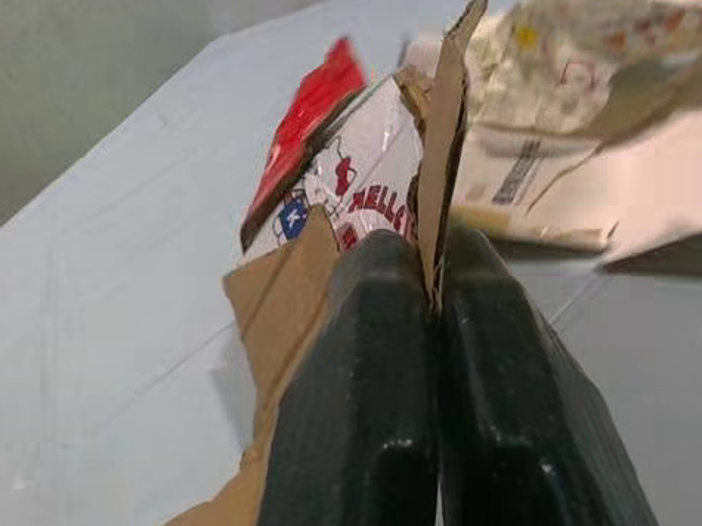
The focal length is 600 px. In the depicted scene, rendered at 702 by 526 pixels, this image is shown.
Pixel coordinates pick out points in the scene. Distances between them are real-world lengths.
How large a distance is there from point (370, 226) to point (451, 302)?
3.21 inches

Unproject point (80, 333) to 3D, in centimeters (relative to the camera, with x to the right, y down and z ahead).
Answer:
(-13.1, 3.3, 29.8)

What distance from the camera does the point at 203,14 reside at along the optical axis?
82.4cm

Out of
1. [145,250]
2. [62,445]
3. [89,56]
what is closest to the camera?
[62,445]

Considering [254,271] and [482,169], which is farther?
[482,169]

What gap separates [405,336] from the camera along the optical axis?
6.6 centimetres

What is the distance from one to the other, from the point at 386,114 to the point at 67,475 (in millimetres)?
170

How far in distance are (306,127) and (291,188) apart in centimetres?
2.5

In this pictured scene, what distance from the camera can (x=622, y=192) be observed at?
0.714 feet

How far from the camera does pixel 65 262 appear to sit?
0.379m

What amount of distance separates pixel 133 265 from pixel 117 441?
0.436 feet

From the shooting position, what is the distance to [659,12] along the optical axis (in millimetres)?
211

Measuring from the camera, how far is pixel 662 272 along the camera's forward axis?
0.186m

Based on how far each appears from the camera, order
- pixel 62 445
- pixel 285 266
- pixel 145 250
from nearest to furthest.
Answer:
pixel 285 266 → pixel 62 445 → pixel 145 250

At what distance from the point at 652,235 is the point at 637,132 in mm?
72

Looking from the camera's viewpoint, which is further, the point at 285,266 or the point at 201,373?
the point at 201,373

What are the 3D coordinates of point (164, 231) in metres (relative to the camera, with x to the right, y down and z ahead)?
(-0.109, -0.019, 0.356)

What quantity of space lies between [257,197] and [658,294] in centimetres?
13.5

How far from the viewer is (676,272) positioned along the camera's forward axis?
184mm

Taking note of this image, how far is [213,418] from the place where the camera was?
212mm

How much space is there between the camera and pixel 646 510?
0.202ft

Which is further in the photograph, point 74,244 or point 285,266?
point 74,244

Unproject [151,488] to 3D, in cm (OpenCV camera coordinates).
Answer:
(-6.3, 7.1, 19.8)
